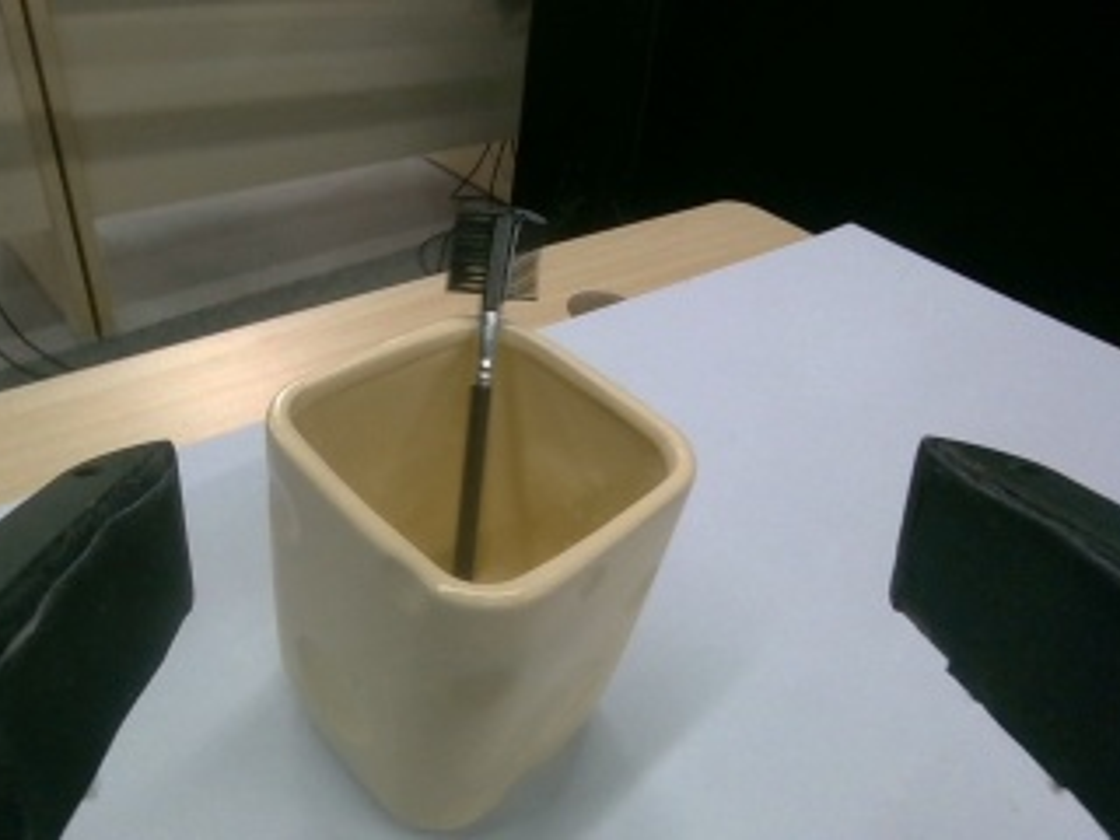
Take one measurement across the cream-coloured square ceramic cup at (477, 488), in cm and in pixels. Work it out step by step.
True size: about 12.0 cm
Endpoints: (320, 724), (566, 355)
Size in pixels = sqrt((566 - 320)^2 + (724 - 355)^2) = 443 px
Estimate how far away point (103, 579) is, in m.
0.073
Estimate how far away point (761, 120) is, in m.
1.169
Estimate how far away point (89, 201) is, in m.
1.282
